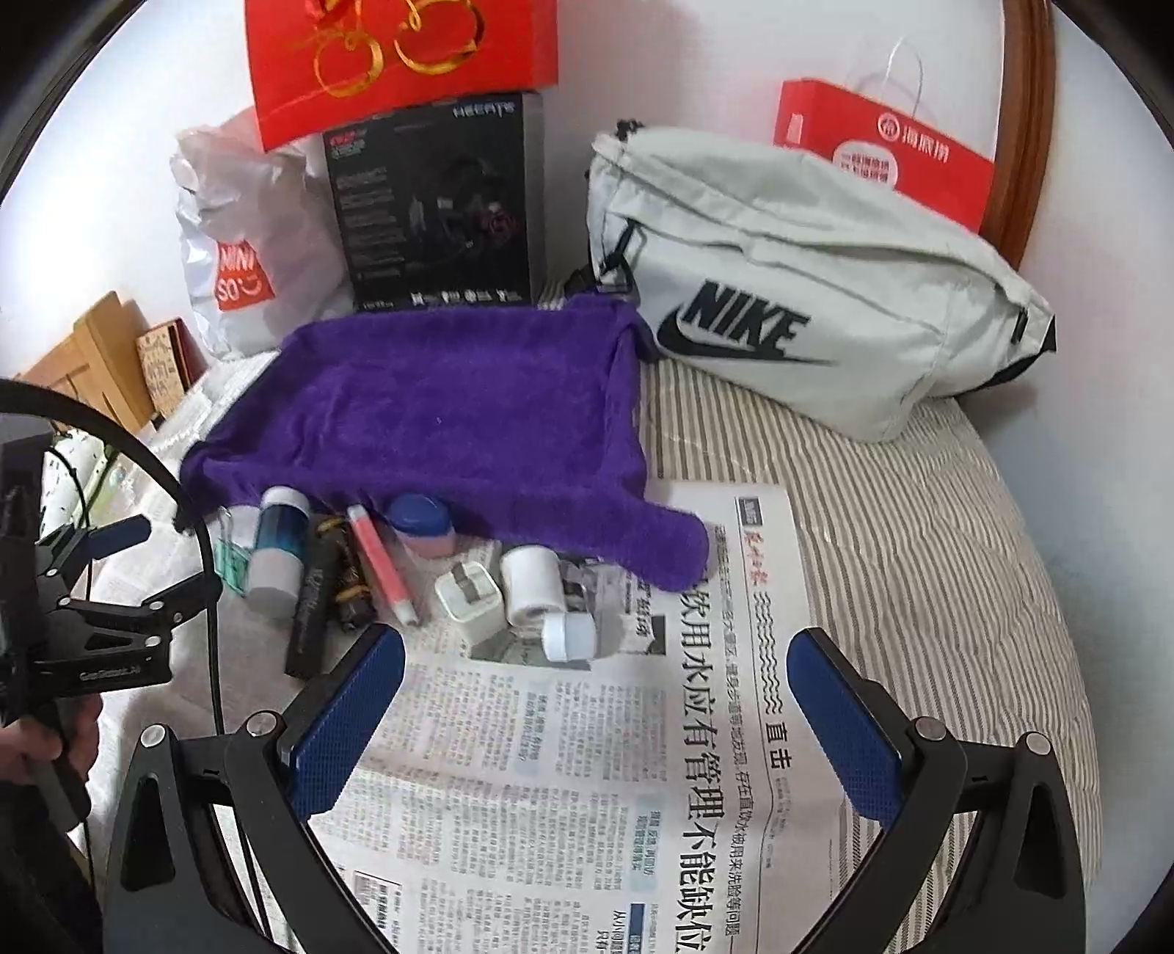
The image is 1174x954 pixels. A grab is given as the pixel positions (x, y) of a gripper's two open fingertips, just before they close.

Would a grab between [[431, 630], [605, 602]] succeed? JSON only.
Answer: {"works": true}

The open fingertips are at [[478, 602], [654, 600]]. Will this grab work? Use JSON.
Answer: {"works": false, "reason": "finger_hits_object"}

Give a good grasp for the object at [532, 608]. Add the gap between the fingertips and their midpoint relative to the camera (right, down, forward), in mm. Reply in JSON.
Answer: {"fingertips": [[433, 602], [608, 607]], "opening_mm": 87, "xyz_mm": [-39, 51, 213]}

